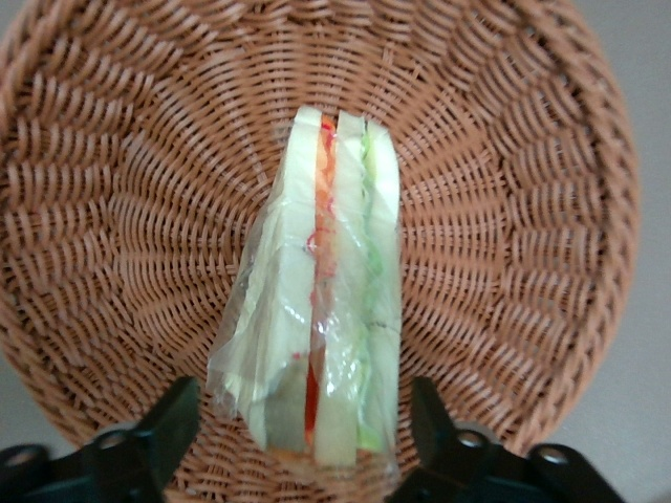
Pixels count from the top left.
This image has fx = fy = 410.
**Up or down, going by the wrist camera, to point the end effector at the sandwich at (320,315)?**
Up.

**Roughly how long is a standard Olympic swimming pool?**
50 metres

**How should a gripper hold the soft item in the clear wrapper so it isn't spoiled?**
Grip it gently by its sides so the soft bread and filling aren't squashed.

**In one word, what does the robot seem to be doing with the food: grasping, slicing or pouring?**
Grasping

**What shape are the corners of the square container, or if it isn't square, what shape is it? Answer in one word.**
Round

